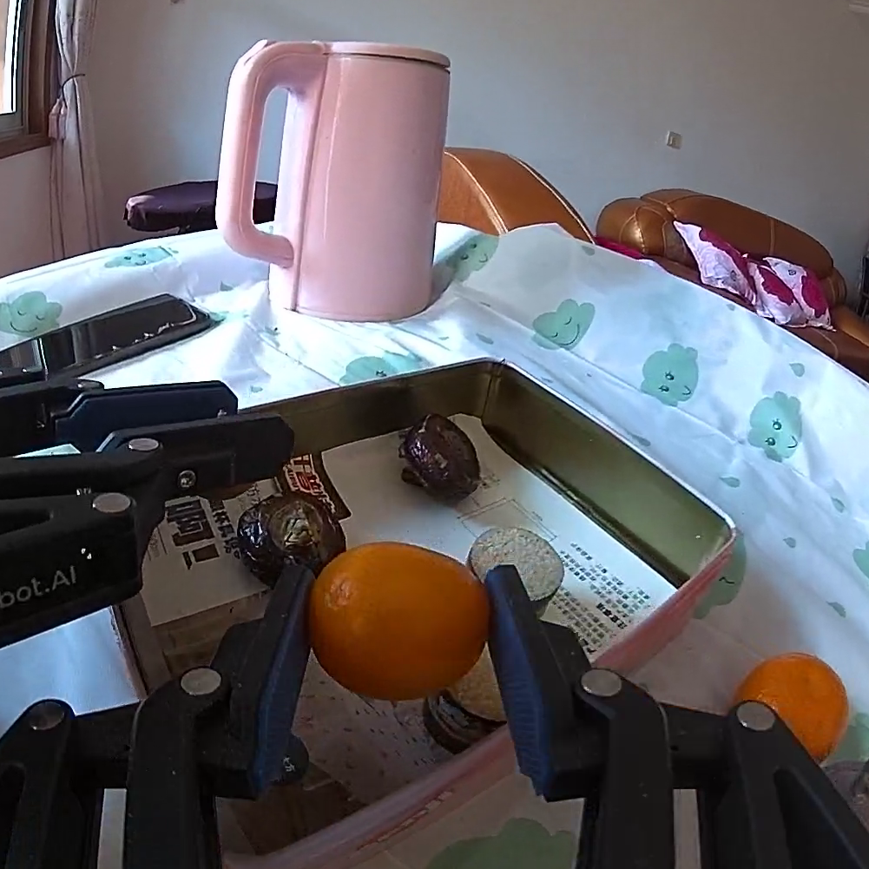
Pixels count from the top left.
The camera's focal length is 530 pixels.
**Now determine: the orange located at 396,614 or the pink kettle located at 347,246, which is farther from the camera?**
Between the orange located at 396,614 and the pink kettle located at 347,246, the greater distance from the camera belongs to the pink kettle.

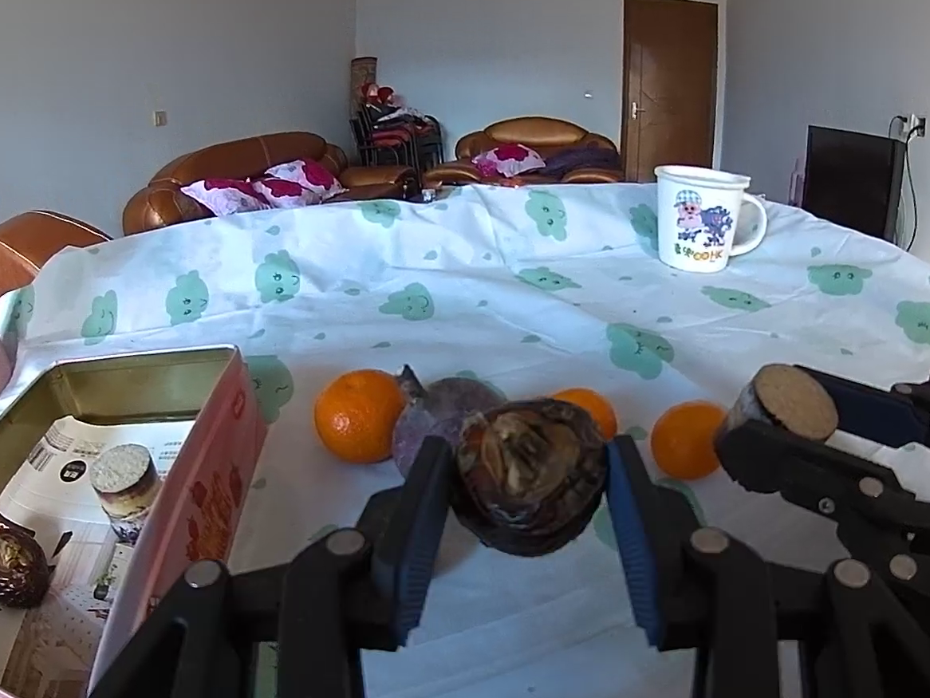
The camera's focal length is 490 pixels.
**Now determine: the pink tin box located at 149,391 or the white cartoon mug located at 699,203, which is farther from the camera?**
Between the pink tin box located at 149,391 and the white cartoon mug located at 699,203, the greater distance from the camera belongs to the white cartoon mug.

